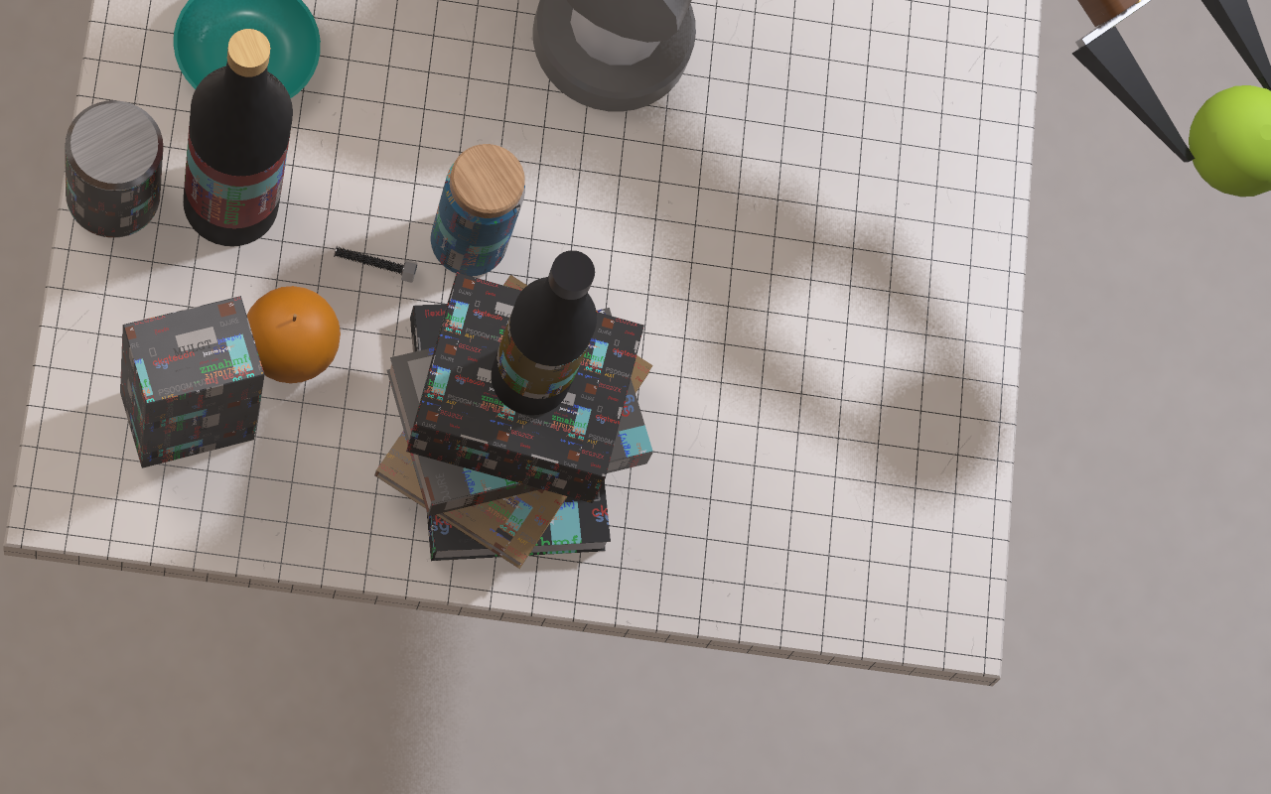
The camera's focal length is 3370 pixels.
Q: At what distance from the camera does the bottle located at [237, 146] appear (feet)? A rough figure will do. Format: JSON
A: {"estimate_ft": 8}
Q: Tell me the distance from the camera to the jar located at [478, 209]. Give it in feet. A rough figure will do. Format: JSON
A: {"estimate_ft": 8}
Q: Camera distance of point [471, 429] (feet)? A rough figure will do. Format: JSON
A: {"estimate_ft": 8}
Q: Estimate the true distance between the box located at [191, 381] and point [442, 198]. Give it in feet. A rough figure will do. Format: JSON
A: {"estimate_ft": 1}
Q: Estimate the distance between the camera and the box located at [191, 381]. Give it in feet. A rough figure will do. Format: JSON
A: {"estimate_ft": 8}
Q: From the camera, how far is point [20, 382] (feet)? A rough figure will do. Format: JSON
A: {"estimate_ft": 12}
